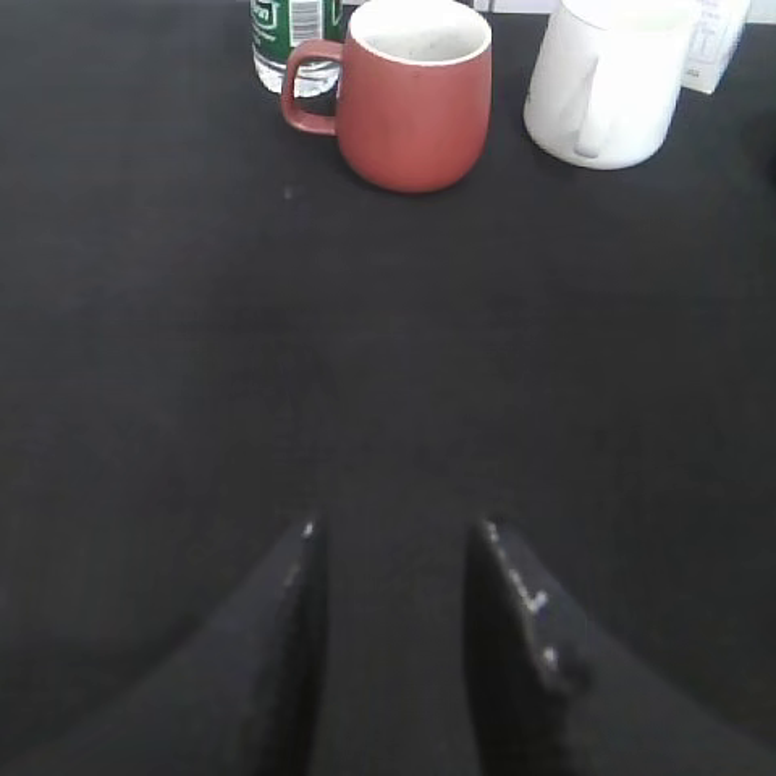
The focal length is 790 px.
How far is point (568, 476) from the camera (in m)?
0.34
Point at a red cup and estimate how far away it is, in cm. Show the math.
Location: (408, 125)
Edges: (282, 96), (490, 96)
Apparent size = 490 − 282 = 208 px
Actual size ≈ 12.2 cm
Depth = focal length × actual size ÷ apparent size = 790 × 12.2 ÷ 208 = 46.3 cm
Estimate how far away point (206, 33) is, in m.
0.58
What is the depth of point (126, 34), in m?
0.57
